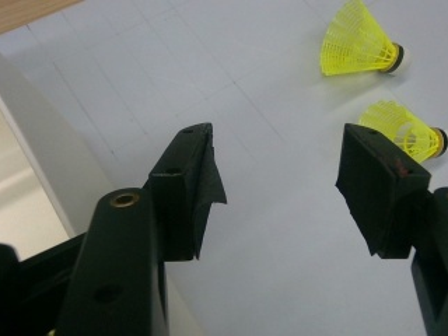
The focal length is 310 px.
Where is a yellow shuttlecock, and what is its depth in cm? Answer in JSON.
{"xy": [423, 142], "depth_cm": 22.9}
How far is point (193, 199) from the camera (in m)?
0.088
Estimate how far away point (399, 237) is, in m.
0.084
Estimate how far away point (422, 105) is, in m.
0.292
